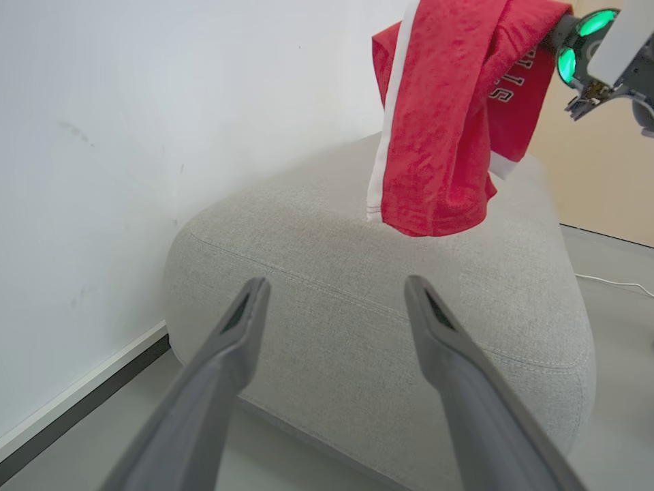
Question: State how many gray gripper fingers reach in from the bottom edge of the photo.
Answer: There are two gray gripper fingers.

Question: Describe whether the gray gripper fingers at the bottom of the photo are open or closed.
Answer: The gray gripper fingers are open.

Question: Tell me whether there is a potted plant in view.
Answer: No, there isn't.

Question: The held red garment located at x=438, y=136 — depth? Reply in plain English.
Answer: Measured from the camera, the held red garment located at x=438, y=136 is 24.9 cm away.

